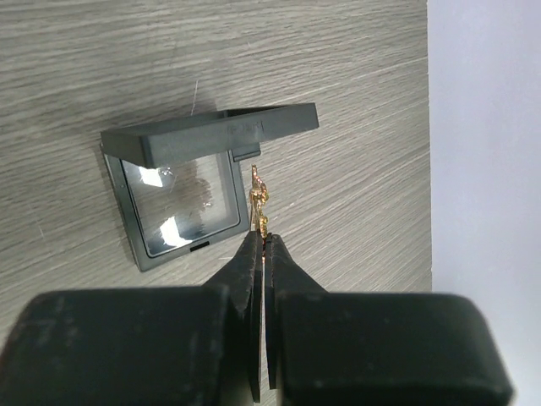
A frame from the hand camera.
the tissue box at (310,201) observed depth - not found
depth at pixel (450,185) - 14.0 inches
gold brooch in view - yes
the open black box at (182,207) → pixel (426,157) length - 10.3 inches
